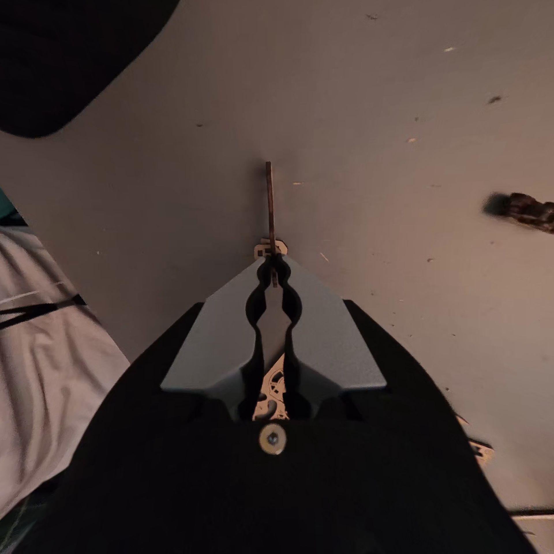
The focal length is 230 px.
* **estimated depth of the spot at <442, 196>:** 0.132 metres.
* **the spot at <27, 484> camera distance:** 0.236 metres.
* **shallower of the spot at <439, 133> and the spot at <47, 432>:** The spot at <439, 133>.
